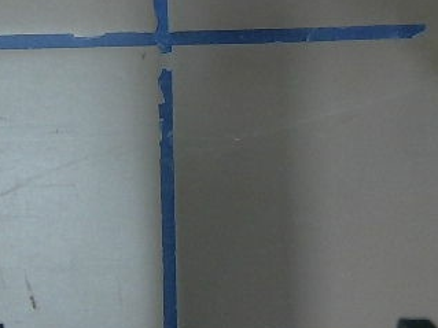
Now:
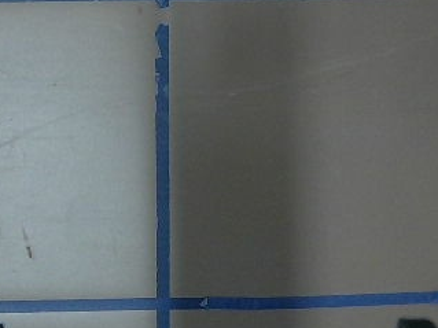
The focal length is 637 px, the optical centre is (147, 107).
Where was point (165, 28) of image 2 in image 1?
[168, 73]
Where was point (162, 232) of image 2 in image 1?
[168, 280]
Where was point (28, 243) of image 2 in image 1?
[31, 293]
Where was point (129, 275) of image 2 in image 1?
[135, 324]
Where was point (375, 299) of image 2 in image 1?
out of view
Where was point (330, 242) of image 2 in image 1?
[339, 288]
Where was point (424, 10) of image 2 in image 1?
[430, 52]
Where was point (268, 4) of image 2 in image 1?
[272, 48]
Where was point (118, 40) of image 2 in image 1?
[121, 86]
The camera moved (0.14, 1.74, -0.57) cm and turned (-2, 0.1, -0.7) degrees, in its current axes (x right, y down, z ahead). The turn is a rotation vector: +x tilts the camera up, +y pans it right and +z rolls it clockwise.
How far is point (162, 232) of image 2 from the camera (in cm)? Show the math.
Match in image 1: (168, 280)
Lens distortion: small
Without the rotation = (168, 280) rotated by (2, -0.1, 0.7) degrees = (165, 257)
Shift in y = 257 - 232 = 25 px
Pixels from centre = 257 - 107 = 150 px
Depth = (focal length × move down - pixels from centre × move ahead) / shift = (637 × 1.74 - 150 × (-0.57)) / 25 = (1108.38 - (-85.5)) / 25 = 1193.88 / 25 = 47.8 cm
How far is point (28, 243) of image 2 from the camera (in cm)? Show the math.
Match in image 1: (31, 293)
Lens distortion: small
Without the rotation = (31, 293) rotated by (2, -0.1, 0.7) degrees = (29, 268)
Shift in y = 268 - 243 = 25 px
Pixels from centre = 268 - 107 = 161 px
Depth = (focal length × move down - pixels from centre × move ahead) / shift = (637 × 1.74 - 161 × (-0.57)) / 25 = (1108.38 - (-91.77)) / 25 = 1200.15 / 25 = 48.0 cm
